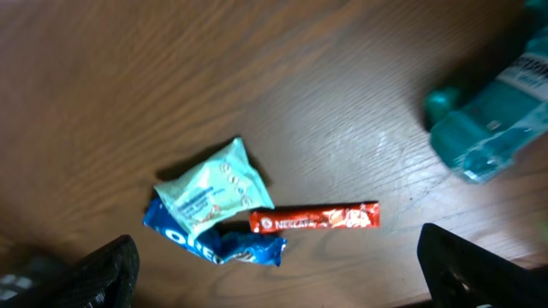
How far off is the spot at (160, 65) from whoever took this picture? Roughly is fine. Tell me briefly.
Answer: Somewhere near 27 cm.
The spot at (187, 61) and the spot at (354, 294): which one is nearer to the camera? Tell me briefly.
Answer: Looks like the spot at (187, 61).
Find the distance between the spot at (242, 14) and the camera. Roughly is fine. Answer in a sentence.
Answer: It's roughly 23 cm from the lens.
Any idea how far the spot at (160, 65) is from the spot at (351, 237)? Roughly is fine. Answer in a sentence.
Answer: It's about 30 cm.
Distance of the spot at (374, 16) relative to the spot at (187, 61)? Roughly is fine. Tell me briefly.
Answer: Just about 17 cm.
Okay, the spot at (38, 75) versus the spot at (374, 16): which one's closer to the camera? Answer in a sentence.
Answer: Pretty sure it's the spot at (374, 16).
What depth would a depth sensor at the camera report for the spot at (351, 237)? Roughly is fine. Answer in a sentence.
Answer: That's 35 cm.
